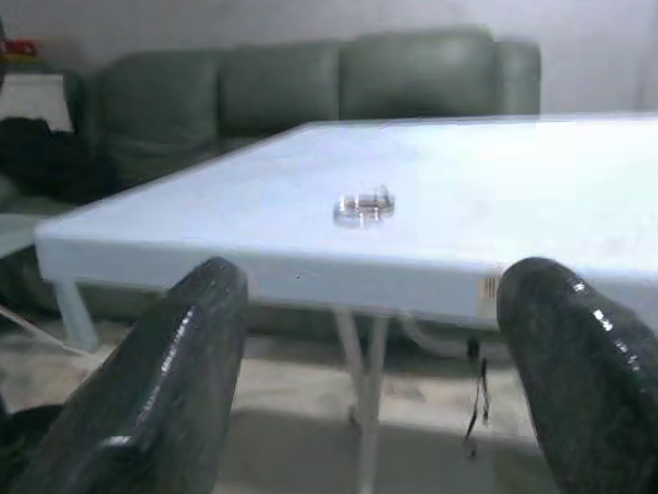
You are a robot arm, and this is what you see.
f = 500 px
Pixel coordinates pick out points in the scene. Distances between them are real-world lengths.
Q: The spot at (272, 235) to the spot at (589, 334), how far?
A: distance from the spot at (272, 235) to the spot at (589, 334) is roughly 328 mm
Q: Find the distance between the spot at (566, 463) and the spot at (247, 221).
A: The Euclidean distance from the spot at (566, 463) to the spot at (247, 221) measures 382 mm.
Q: The spot at (456, 286) to the spot at (463, 272), how far?
A: The actual distance between the spot at (456, 286) and the spot at (463, 272) is close to 10 mm.
Q: Say which is more distant from the camera: the spot at (566, 463) or the spot at (545, 238).
A: Of the two, the spot at (566, 463) and the spot at (545, 238), the farther is the spot at (545, 238).
Q: How far away does the spot at (247, 221) sit from the point where this was shot?
A: The image puts the spot at (247, 221) at a depth of 437 mm.
Q: Checking: how far is the spot at (456, 286) from my camera right now?
A: The spot at (456, 286) lies at roughly 327 mm from the camera.
Q: Which object lies further away from the lens, the spot at (463, 272) or the spot at (272, 235)?
A: Of the spot at (463, 272) and the spot at (272, 235), the one farther from the camera is the spot at (272, 235).
